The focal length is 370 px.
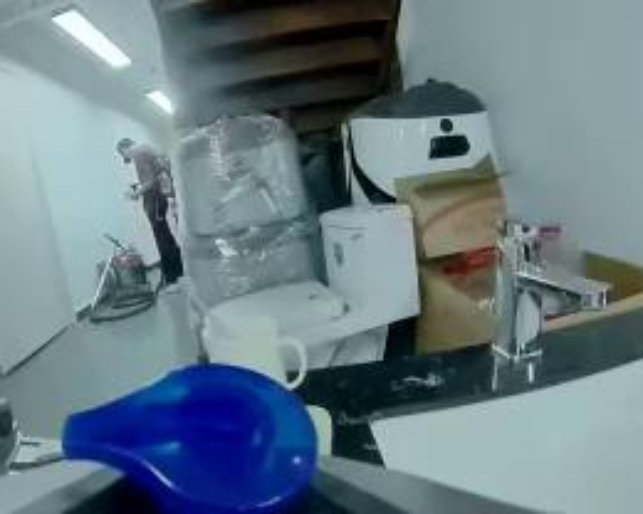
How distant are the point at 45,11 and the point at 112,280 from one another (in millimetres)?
2353

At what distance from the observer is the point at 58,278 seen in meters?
2.33

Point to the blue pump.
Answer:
[204,465]

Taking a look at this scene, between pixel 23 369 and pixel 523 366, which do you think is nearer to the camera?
pixel 523 366

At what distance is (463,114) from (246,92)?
1417mm

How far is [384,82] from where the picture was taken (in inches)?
89.05

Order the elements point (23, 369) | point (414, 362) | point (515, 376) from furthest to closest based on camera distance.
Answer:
point (23, 369), point (414, 362), point (515, 376)

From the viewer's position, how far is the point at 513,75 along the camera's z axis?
4.172 feet

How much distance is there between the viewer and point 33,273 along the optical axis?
6.629 ft

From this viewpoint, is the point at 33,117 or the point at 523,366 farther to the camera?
the point at 33,117

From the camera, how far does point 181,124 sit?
214.3cm

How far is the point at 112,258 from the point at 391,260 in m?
2.98

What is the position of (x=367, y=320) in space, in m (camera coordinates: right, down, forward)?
(0.133, 0.179, 1.078)

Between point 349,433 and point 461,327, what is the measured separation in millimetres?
662

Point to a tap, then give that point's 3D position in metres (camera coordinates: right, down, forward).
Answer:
(520, 282), at (0.233, 0.029, 0.431)

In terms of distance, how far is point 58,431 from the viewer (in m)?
1.17

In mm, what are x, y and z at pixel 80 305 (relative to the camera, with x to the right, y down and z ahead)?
(-1935, 395, 2585)

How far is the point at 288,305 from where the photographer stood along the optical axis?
1.10 meters

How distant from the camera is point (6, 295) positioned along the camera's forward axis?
5.622ft
